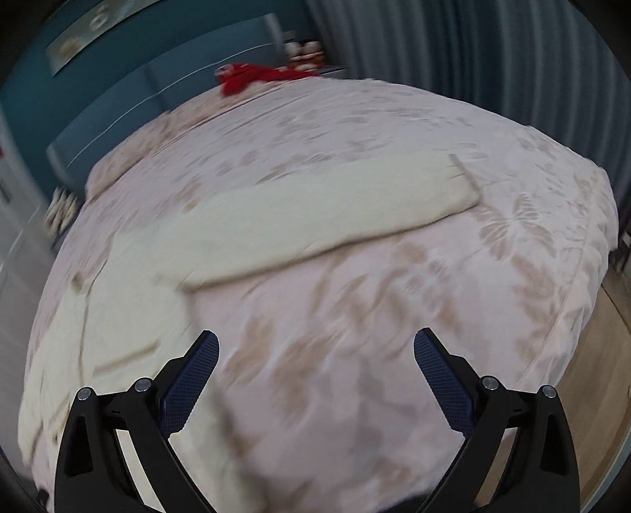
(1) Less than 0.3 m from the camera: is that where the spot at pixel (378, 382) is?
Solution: Yes
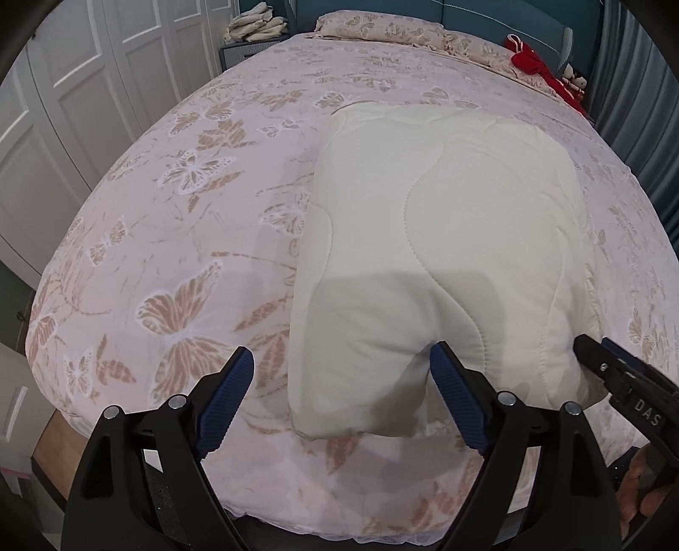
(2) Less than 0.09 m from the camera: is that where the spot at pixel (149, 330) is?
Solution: No
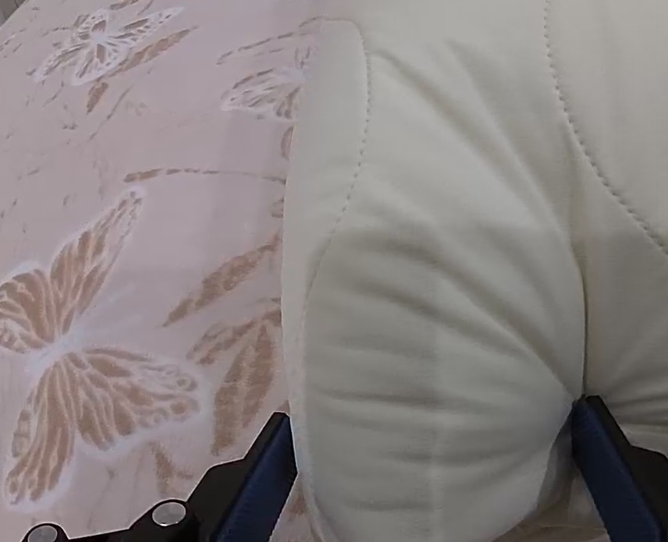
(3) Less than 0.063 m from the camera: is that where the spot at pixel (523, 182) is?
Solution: No
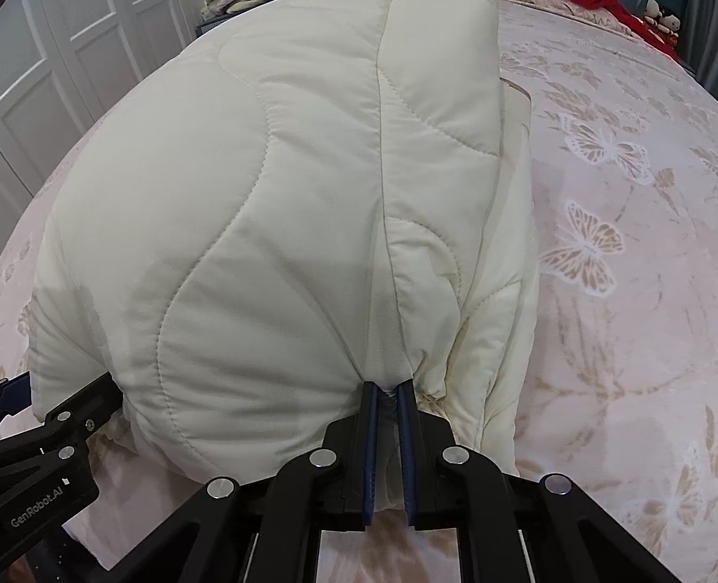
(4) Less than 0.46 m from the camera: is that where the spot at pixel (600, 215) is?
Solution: Yes
